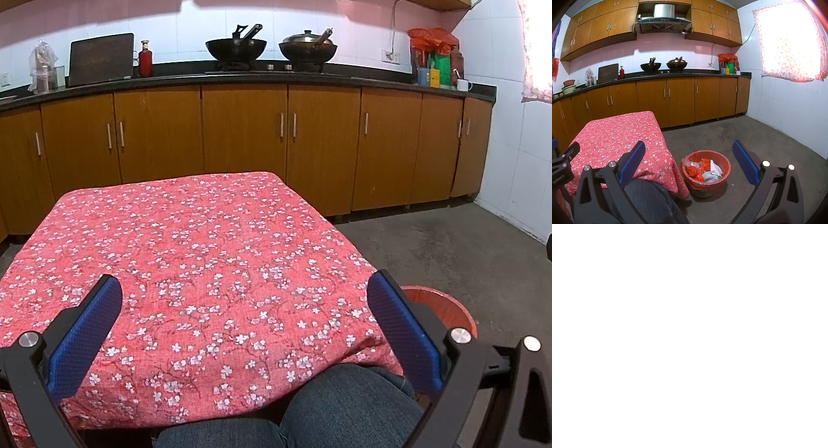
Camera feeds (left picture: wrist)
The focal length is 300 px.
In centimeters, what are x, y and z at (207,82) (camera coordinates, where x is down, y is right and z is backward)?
(-58.5, -28.0, -110.3)

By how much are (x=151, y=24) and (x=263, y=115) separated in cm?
96.9

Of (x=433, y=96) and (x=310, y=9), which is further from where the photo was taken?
(x=310, y=9)

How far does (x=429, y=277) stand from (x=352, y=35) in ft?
5.21

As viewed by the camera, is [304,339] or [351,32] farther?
[351,32]

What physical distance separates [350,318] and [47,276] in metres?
0.41

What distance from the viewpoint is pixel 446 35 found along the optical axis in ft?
5.35

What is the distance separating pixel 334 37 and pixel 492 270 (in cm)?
168.7

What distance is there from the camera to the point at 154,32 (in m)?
1.36

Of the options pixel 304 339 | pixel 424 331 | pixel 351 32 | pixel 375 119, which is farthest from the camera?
pixel 351 32

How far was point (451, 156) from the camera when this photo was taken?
63.90 inches

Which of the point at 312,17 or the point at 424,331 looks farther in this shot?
the point at 312,17

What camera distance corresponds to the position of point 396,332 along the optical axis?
0.306ft

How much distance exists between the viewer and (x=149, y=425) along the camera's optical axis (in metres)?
0.23

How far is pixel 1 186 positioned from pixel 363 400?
1.67 metres

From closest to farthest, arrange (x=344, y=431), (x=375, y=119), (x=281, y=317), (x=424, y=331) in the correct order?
(x=424, y=331), (x=344, y=431), (x=281, y=317), (x=375, y=119)

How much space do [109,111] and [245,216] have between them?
0.93 metres

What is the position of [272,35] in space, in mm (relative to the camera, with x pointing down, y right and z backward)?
(-1155, 5, -1555)

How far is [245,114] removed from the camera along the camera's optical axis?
3.968ft

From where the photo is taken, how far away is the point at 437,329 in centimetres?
7.8

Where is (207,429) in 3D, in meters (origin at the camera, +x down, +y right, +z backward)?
(0.198, -0.057, -0.225)

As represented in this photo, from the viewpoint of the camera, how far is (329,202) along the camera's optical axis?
1.53m

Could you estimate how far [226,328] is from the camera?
298 millimetres
